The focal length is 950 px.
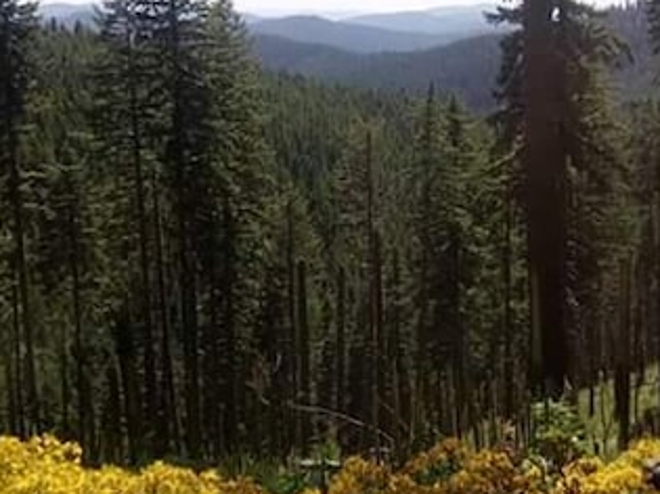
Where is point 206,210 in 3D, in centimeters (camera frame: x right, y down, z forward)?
(-346, -105, 2712)

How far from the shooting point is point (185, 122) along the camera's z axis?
25.2m

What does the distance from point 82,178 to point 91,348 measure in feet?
31.8

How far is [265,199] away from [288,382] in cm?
821

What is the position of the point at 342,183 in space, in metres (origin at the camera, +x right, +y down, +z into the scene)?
(0.69, -3.40, 50.46)

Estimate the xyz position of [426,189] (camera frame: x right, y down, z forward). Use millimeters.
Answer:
(3796, -2268, 37164)

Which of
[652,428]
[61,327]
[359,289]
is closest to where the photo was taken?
[652,428]

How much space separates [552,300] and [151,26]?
1822 centimetres

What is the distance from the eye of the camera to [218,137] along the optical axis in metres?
25.4

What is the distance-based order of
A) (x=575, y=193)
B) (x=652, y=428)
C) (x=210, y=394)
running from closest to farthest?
1. (x=652, y=428)
2. (x=575, y=193)
3. (x=210, y=394)

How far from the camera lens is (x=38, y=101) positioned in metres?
26.9

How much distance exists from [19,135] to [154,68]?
14.9 ft

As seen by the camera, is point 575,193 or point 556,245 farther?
point 575,193

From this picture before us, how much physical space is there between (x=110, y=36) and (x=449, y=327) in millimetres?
18762

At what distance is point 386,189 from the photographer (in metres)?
70.2

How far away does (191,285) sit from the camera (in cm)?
2791

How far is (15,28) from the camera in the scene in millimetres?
25614

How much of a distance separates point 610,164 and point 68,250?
743 inches

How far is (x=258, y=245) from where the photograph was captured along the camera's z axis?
31.3 m

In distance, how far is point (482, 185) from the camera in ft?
118

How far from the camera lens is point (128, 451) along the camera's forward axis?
21.3 m

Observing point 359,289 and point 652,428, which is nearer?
point 652,428
